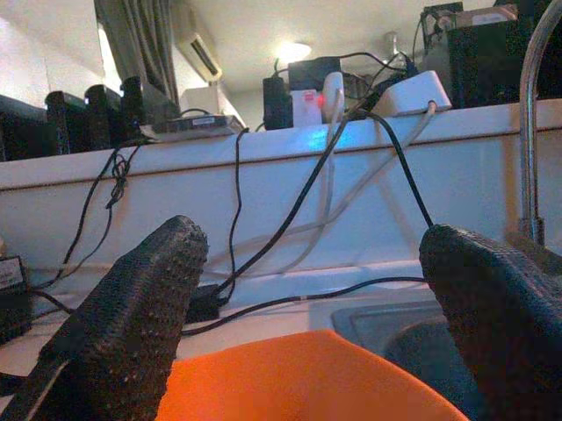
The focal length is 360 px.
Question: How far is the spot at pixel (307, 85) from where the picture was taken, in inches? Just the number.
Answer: 21

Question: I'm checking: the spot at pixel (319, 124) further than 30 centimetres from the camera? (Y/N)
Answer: Y

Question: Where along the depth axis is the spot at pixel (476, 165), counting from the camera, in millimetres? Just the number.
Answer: 486

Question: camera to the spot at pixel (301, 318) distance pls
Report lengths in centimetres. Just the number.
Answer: 43

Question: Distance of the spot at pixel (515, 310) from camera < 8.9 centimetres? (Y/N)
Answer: Y

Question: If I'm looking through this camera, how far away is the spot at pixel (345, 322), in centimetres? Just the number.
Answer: 41

